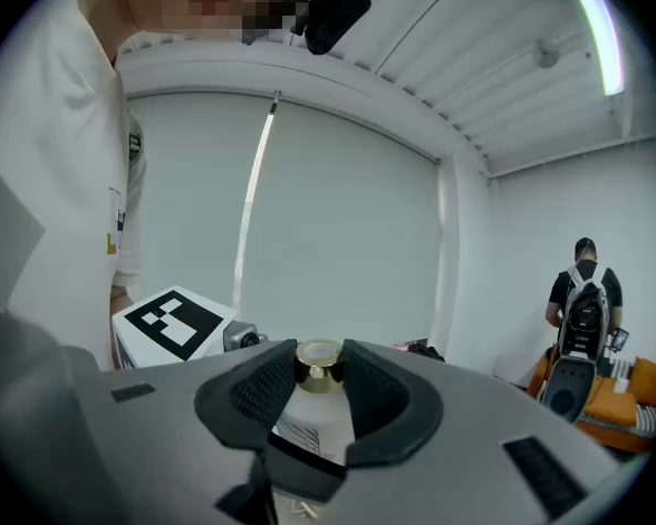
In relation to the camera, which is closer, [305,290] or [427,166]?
[305,290]

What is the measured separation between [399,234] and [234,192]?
1.286 m

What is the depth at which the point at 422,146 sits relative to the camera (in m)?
1.434

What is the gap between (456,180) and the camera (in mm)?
1385

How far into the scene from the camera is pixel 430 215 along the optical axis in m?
1.507

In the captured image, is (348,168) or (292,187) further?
(348,168)

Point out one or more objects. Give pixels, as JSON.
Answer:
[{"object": "person", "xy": [610, 290]}]

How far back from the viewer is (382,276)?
1301mm

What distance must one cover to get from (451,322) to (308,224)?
1.568 metres

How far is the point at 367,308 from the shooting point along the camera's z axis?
1257 mm

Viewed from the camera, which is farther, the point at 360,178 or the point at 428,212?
the point at 428,212

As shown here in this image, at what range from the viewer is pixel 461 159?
1.455 meters

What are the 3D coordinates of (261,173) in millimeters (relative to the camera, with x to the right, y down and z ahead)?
(-430, -584, 976)

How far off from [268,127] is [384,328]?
1.795 meters

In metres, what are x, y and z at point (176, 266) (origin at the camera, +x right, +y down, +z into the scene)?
(-0.910, 0.031, 0.807)

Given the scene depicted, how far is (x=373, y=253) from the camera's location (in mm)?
1267

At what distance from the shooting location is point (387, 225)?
51.79 inches

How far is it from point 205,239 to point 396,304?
1.489 m
